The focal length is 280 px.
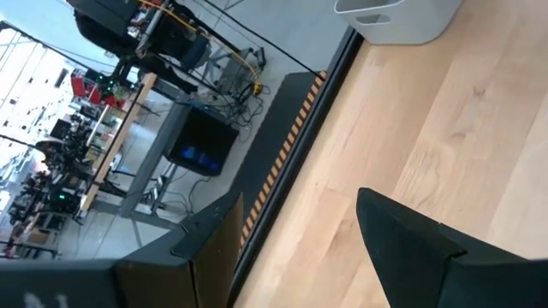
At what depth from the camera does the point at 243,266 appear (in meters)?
0.41

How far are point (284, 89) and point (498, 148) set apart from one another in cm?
210.5

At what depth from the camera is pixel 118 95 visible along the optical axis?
2.59 meters

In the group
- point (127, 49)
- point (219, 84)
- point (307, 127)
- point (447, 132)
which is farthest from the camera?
point (219, 84)

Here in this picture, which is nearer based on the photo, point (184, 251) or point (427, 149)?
point (184, 251)

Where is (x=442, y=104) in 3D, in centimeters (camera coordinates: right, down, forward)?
(18.3, -5.7, 30.3)

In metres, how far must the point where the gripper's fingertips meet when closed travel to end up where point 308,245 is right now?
0.27

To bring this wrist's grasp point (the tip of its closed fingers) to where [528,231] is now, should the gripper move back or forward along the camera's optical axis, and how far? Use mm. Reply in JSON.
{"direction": "forward", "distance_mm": 100}

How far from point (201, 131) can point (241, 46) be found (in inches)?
56.37

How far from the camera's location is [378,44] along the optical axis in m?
0.41

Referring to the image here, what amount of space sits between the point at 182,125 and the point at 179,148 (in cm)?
20.3

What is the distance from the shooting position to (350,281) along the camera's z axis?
29.7cm

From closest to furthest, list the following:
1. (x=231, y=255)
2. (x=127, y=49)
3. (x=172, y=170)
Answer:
(x=231, y=255) < (x=127, y=49) < (x=172, y=170)

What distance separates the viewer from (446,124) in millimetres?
290

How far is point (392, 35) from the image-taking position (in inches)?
14.81

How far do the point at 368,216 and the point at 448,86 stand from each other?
0.28 metres

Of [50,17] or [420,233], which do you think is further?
[50,17]

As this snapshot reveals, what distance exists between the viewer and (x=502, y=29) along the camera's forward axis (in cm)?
28.8

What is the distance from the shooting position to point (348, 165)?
0.36 meters

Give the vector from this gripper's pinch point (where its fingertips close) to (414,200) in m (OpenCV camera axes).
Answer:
(0.132, 0.026, 0.173)

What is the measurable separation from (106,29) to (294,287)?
2742mm

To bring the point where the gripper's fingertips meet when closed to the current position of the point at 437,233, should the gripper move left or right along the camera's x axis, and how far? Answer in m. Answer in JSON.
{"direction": "right", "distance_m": 0.030}

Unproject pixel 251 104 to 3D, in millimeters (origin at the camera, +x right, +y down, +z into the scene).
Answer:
(-233, -491, 2624)

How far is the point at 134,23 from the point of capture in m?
2.35

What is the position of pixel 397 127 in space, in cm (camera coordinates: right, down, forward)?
(14.7, -3.6, 33.4)

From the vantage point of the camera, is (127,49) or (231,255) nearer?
(231,255)

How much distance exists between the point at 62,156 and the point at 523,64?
10.404 feet
